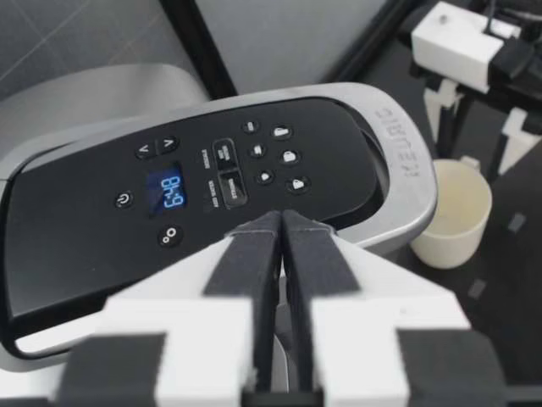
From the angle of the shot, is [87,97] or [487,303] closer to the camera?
[87,97]

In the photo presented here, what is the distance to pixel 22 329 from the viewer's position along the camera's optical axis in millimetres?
222

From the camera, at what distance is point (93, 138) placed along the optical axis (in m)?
0.269

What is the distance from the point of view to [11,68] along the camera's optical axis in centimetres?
34.1

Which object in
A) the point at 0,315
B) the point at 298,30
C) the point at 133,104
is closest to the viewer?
the point at 0,315

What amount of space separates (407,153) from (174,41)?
9.90 inches

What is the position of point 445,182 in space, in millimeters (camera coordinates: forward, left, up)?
(481, -139, 15)

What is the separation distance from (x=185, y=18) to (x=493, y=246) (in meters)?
0.333

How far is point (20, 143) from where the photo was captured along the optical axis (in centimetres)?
27.8

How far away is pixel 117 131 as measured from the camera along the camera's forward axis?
0.268 m

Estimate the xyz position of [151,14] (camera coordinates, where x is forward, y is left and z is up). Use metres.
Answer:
(0.399, 0.101, 0.137)

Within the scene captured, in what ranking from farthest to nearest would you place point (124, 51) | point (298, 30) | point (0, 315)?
point (298, 30) > point (124, 51) > point (0, 315)

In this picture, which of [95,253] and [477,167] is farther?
[477,167]

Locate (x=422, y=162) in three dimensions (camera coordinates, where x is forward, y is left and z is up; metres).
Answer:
(0.242, -0.060, 0.017)

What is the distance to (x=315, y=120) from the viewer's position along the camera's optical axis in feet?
0.831

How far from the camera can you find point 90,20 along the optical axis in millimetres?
366

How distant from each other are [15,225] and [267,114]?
12.6 cm

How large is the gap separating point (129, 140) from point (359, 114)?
0.362 ft

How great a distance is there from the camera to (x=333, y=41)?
604 mm

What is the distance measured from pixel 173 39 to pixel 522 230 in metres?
0.349

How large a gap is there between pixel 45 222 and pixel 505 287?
38.7 centimetres

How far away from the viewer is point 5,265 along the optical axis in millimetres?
234

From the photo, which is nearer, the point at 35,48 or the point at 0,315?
the point at 0,315
